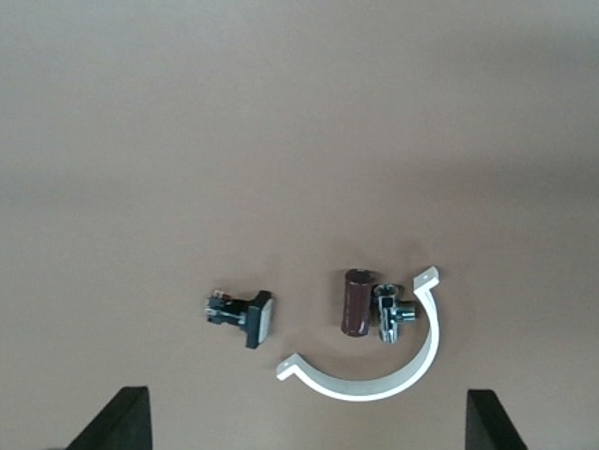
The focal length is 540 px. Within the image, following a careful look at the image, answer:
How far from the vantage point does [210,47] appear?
46.4cm

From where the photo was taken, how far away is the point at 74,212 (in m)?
0.540

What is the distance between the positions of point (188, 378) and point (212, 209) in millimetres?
204

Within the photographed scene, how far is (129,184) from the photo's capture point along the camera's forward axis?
522 millimetres

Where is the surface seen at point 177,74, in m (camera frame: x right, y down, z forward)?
(-0.106, -0.132, 0.476)

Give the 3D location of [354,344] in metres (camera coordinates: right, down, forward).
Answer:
(0.059, 0.125, 0.562)

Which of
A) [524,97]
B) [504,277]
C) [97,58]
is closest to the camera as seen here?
[524,97]

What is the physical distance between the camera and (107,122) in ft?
1.644

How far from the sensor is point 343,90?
0.464m

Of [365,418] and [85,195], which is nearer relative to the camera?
[85,195]

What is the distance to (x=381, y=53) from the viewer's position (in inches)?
17.64

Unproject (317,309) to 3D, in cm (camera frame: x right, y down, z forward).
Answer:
(1.9, 8.6, 55.1)

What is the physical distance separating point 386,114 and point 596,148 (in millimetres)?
190

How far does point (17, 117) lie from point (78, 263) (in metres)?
0.152

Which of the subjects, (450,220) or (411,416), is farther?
(411,416)

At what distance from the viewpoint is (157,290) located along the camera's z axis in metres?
0.563

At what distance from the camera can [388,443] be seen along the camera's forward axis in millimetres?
607

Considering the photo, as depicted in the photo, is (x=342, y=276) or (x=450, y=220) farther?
(x=342, y=276)

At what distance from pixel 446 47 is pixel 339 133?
11.7 centimetres

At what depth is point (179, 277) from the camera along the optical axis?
1.822 ft

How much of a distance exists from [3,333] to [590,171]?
62.2 cm

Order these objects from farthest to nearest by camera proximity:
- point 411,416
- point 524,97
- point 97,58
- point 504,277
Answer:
point 411,416, point 504,277, point 97,58, point 524,97

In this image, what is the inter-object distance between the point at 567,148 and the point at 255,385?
0.401m
